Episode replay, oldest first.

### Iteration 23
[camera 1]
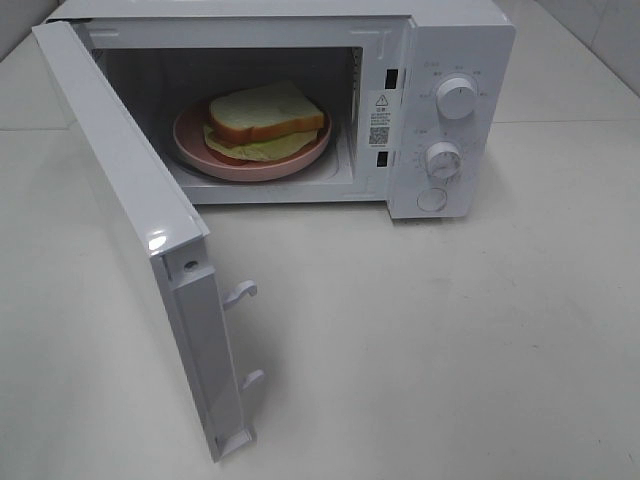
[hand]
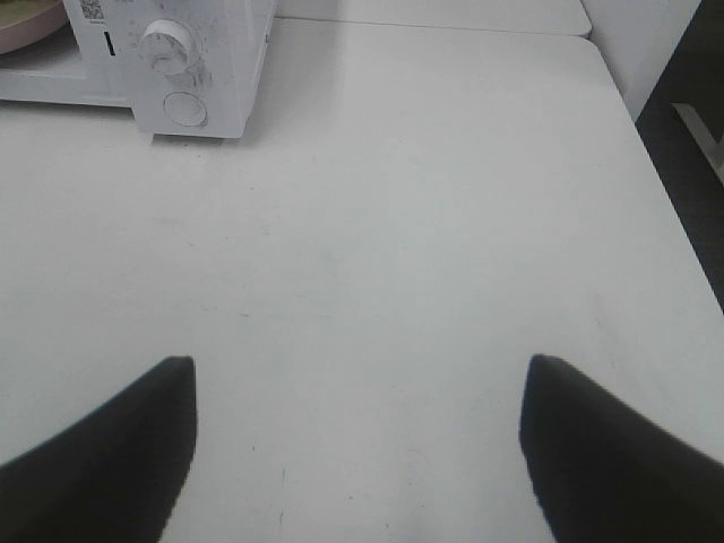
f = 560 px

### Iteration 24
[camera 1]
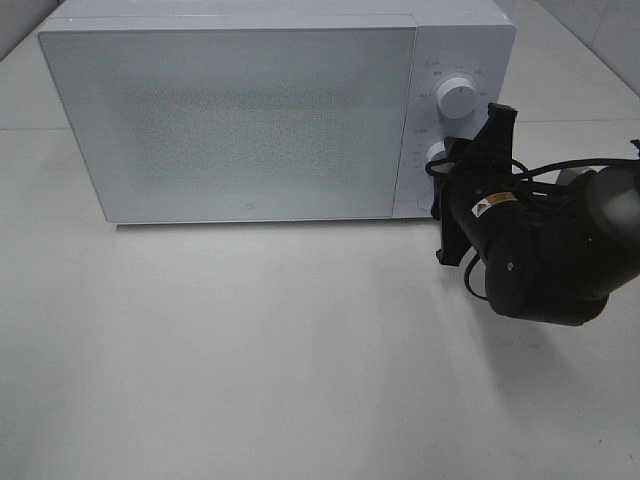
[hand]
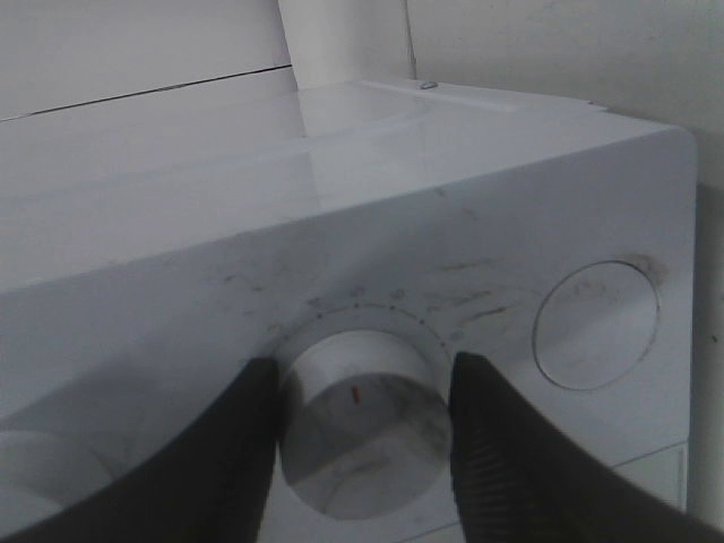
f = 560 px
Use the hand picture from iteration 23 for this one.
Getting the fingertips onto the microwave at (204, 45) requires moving 0.11 meters left, 0.06 meters up and 0.37 meters forward.
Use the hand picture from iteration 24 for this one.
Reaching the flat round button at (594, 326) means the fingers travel 0.06 meters right, 0.00 meters up and 0.03 meters forward.
